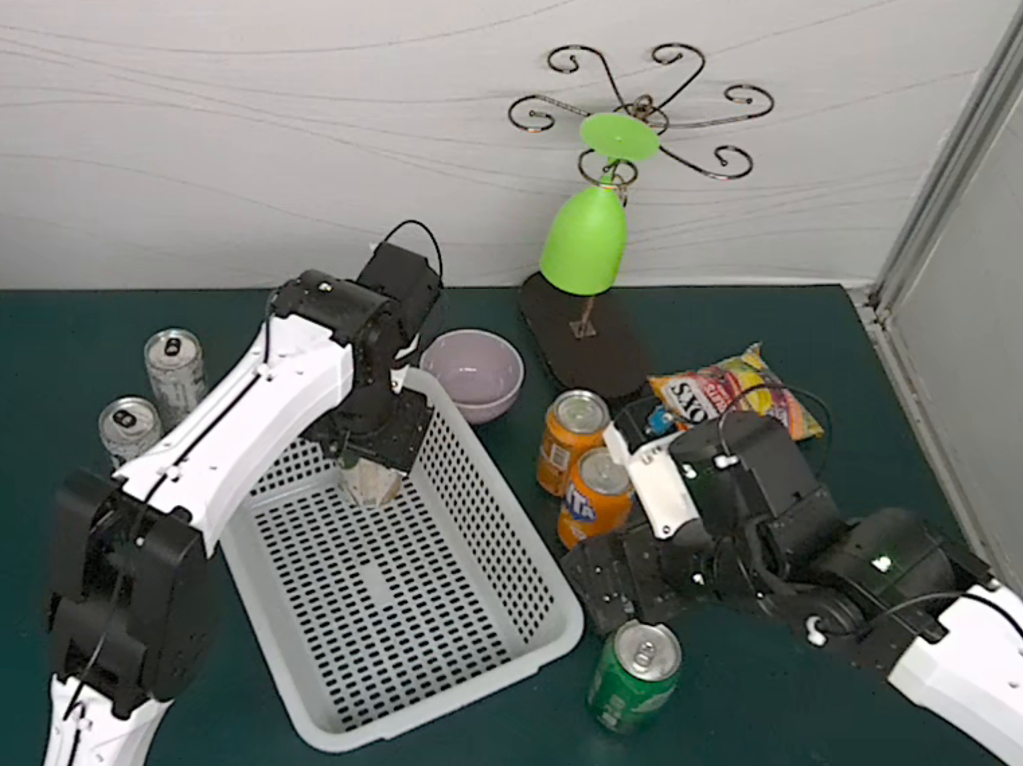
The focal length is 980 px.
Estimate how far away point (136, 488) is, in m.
0.571
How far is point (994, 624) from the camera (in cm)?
47.7
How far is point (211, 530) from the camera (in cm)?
57.9
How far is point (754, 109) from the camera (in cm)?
95.1
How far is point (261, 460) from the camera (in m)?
0.619
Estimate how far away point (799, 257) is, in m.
1.253
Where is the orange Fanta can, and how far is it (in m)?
(576, 419), 0.990 m
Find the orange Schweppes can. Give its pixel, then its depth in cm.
(593, 507), 93.8 cm
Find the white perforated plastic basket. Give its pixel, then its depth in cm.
(390, 601), 96.7 cm
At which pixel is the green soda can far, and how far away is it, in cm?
(636, 673), 81.2 cm
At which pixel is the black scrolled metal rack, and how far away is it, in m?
(632, 129), 0.947 m
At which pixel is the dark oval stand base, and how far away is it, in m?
(582, 343), 1.186 m
